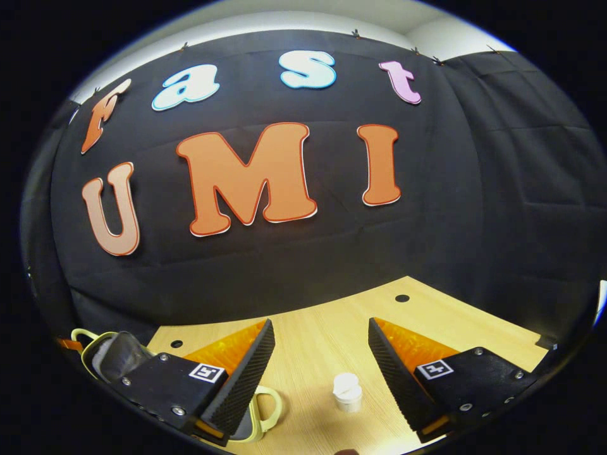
Comparing how far the surface at <455, 222> and the surface at <309, 210> are from the camera, the farther is the surface at <455, 222>.
The depth of the tabletop near <320, 316> is 635 mm.
The surface at <437, 222> is at a depth of 722 mm.
The image puts the surface at <359, 359> at a depth of 404 mm.
Seen from the camera, the surface at <211, 306> lies at a depth of 598 mm.
From the surface at <393, 295> to the tabletop near <320, 316> it is 291 mm.
